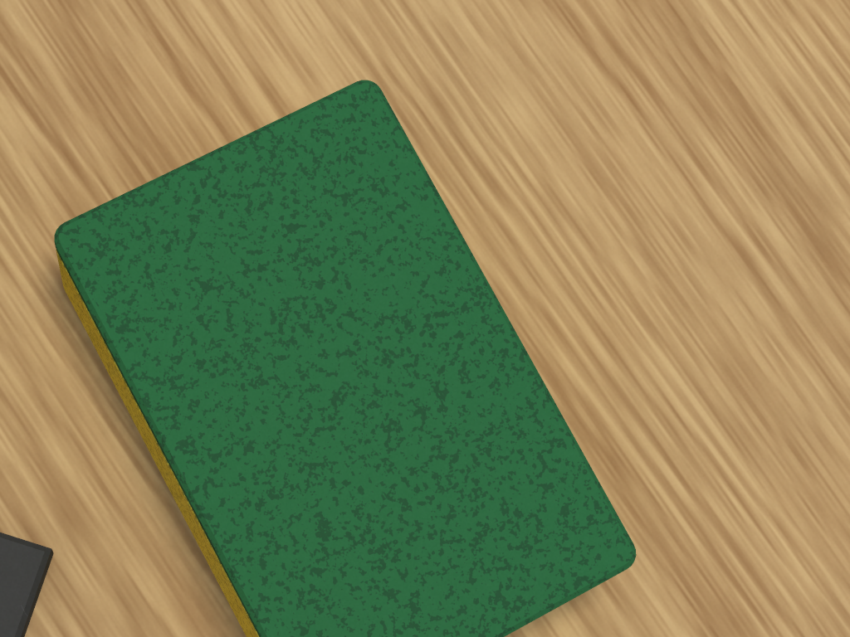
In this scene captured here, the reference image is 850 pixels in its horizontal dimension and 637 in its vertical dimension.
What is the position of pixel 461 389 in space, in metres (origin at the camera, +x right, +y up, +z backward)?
(0.007, -0.014, -0.435)

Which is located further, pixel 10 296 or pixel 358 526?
pixel 10 296

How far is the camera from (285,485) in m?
0.426

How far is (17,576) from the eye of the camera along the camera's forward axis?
446 millimetres

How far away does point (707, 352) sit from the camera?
0.485 meters

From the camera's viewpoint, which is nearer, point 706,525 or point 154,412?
point 154,412

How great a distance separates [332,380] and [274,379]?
0.012 metres

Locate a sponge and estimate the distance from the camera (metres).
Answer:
[338,387], 0.432 metres

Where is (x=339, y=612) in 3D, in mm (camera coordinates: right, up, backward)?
(-17, -58, -422)

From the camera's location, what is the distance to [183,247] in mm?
434

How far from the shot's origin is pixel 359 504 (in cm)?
42.7

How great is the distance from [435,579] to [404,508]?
15 millimetres

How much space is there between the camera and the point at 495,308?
439 mm

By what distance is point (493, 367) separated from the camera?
43.6cm

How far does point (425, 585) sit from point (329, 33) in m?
0.137

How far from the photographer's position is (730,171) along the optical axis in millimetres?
495
